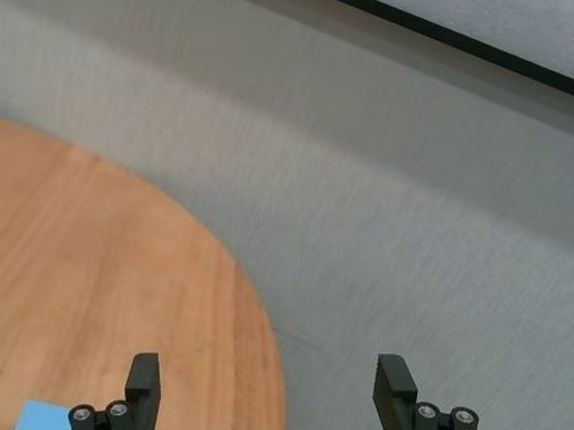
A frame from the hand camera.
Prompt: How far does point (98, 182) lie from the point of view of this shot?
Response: 52.6 centimeters

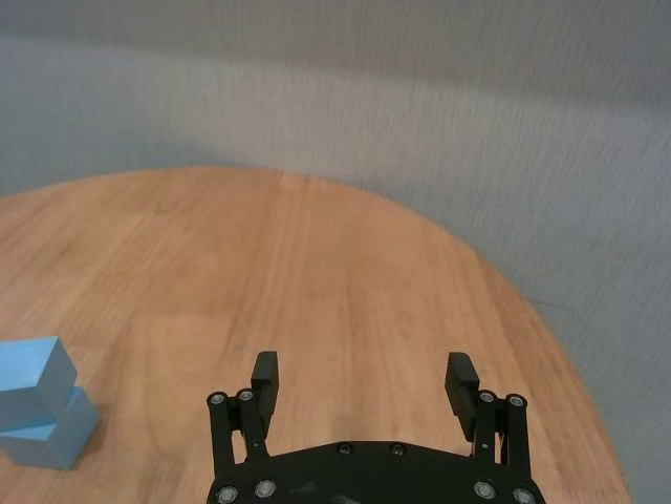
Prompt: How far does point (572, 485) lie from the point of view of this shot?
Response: 21.1 centimeters

